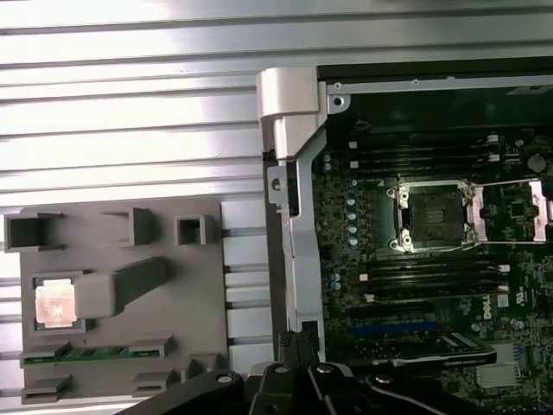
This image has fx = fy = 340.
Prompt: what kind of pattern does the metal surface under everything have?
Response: it has long parallel ridges or grooves running across it.

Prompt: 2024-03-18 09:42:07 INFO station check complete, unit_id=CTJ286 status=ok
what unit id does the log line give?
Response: the unit id is CTJ286.

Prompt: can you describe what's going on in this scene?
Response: an open computer chassis with a dark green motherboard sits on the right, on a silvery ridged metal surface. to the left is a grey tray with molded holders, carrying a square metallic chip-like part and a green stick-like board. the dark gripper is poking in from the bottom edge.

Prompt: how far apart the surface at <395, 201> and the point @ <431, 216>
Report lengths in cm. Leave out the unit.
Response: 4.2

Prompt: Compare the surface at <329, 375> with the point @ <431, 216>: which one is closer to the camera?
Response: surface at <329, 375>

